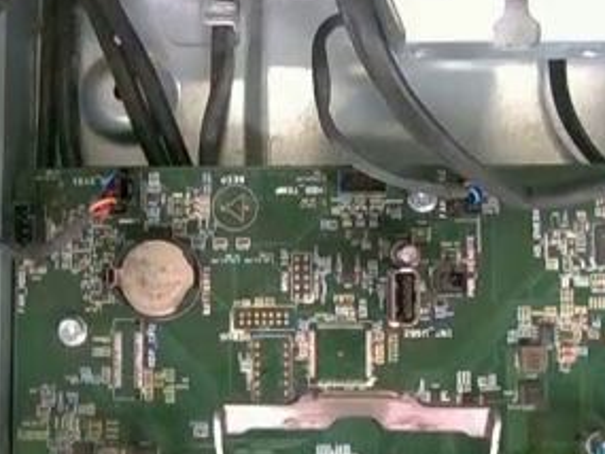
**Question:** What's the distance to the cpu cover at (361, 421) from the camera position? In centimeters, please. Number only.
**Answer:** 22.4

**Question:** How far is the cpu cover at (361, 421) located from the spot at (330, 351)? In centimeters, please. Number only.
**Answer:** 2.1

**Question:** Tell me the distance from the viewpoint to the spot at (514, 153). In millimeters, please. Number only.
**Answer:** 241

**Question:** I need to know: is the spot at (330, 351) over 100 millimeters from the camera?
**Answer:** Yes.

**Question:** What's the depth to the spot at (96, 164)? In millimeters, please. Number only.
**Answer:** 248

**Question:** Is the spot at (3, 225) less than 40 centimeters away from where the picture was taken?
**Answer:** Yes.

